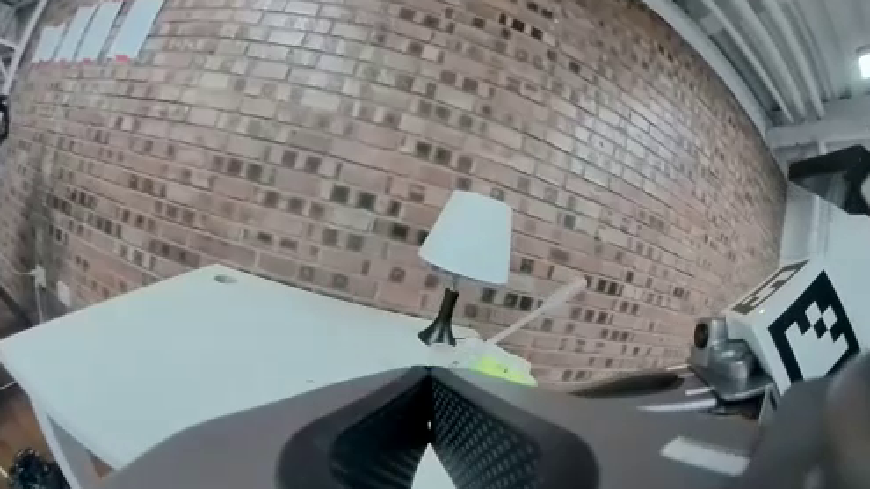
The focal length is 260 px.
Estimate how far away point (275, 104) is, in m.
0.657
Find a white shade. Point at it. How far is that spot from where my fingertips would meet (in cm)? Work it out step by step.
Where the fingertips would meet: at (443, 358), depth ≈ 11.0 cm
White shade: at (470, 238), depth ≈ 53.2 cm
Ahead = object depth - fingertip depth = 53.2 - 11.0 = 42.2 cm
Right of the fingertips ≈ 8.3 cm
Down from the fingertips ≈ -4.9 cm
Straight-line distance = sqrt(ahead^2 + right^2 + down^2) = sqrt(42.2^2 + 8.3^2 + (-4.9)^2) = 43.3 cm
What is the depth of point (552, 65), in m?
0.774
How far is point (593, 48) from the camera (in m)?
0.795
